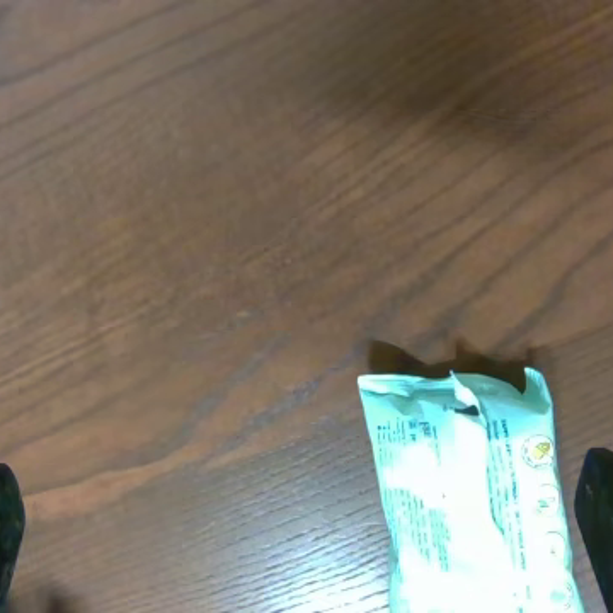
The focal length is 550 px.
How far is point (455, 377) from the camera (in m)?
0.228
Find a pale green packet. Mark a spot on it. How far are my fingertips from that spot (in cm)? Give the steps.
Where the fingertips would meet: pixel (285, 507), depth ≈ 9.5 cm
Pale green packet: pixel (464, 436), depth ≈ 21.8 cm
Forward = object depth − fingertip depth = 21.8 − 9.5 = 12.3 cm
Right of the fingertips ≈ 7.0 cm
Down from the fingertips ≈ 1.7 cm
Distance = √(forward² + right² + down²) = √(12.3² + 7.0² + 1.7²) = 14.3 cm
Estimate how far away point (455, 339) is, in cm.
24.5
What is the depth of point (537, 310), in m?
0.236
